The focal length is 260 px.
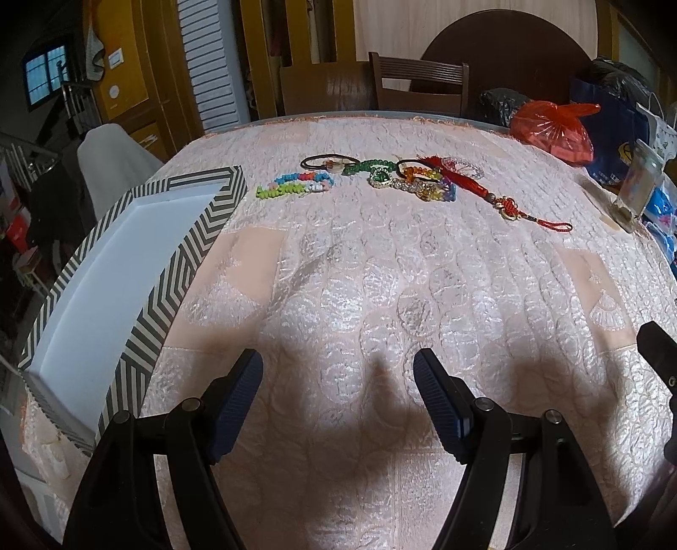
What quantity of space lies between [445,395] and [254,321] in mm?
141

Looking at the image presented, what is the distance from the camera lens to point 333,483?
11.1cm

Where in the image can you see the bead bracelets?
[296, 188]

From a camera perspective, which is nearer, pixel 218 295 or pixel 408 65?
pixel 218 295

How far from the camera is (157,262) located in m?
0.228

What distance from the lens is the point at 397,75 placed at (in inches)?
26.91

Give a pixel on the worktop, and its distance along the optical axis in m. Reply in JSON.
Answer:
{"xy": [381, 287], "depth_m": 0.194}

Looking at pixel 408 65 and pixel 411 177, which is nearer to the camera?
pixel 411 177

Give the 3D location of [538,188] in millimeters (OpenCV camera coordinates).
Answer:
(311, -150, 297)

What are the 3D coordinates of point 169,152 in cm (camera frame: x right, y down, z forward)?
(-75.8, -58.9, 87.5)

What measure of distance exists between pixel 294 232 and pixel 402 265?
10.5 cm

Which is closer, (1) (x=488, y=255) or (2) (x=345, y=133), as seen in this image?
(1) (x=488, y=255)

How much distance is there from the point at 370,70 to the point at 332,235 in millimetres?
891

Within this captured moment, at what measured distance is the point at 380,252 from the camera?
0.711ft

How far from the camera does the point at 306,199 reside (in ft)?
0.909

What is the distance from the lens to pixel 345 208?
0.858 ft

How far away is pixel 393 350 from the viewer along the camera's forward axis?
0.161 metres

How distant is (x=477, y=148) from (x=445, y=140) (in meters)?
0.063

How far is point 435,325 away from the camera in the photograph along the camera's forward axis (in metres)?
0.170
